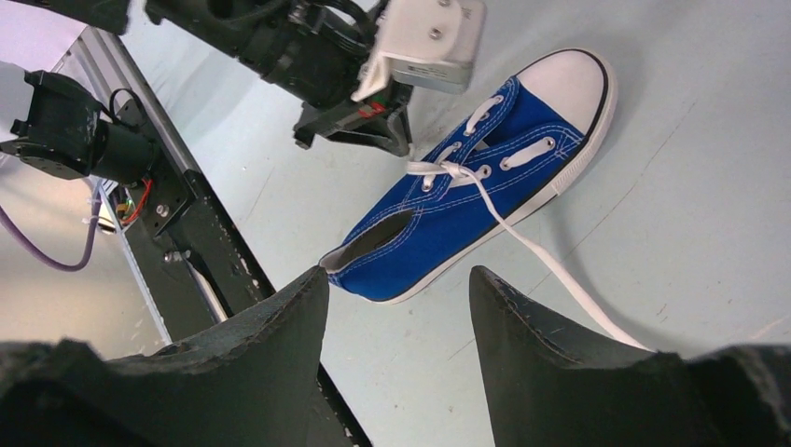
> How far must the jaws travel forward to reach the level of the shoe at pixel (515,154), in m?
Approx. 0.131 m.
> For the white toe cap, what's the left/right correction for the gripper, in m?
I'd say 0.118 m to the right.
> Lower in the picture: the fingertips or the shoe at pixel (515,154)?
In the picture, the fingertips appear lower than the shoe at pixel (515,154).
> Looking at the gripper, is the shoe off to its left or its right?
right
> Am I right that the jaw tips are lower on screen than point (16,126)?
Yes.
